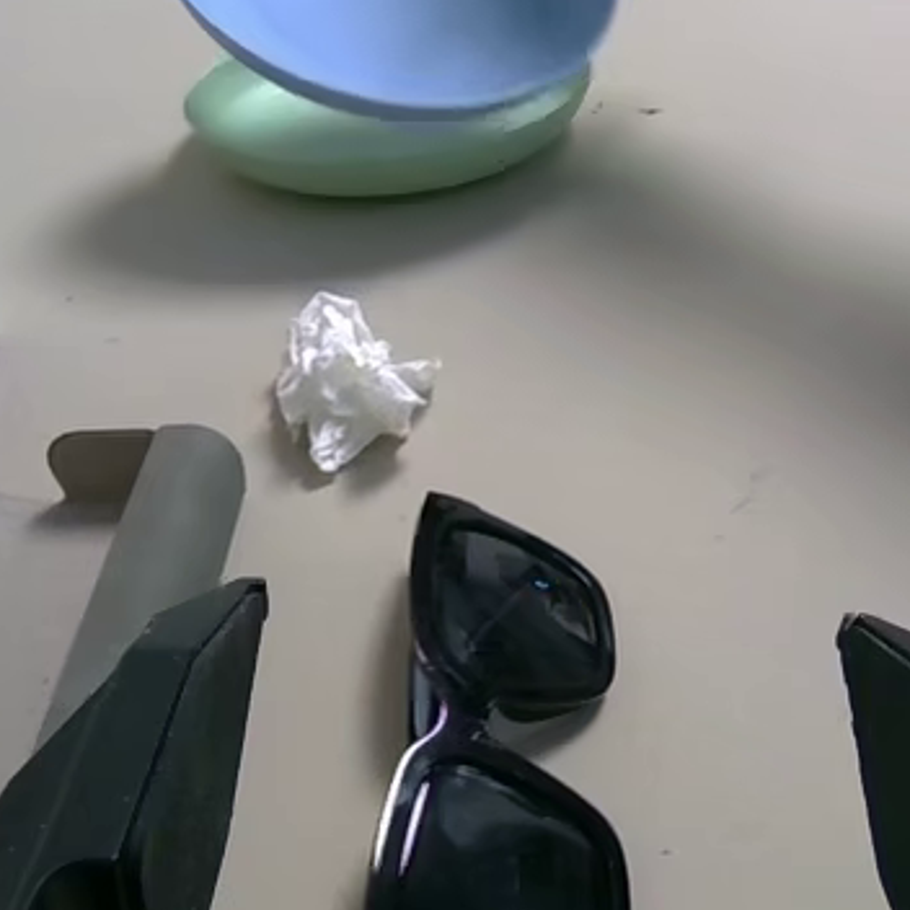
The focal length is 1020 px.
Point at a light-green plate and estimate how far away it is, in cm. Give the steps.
Pixel: (386, 140)
Edge pixels: (189, 123), (555, 139)
Span in the image = sqrt((555 - 189)**2 + (139 - 123)**2) = 366 px
Physical span ~ 16.4 cm
Depth = focal length * physical span / span in the image = 1020 * 16.4 / 366 = 45.7 cm
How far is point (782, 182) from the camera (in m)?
0.442
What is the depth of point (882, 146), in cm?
46.1
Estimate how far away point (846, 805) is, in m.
0.228
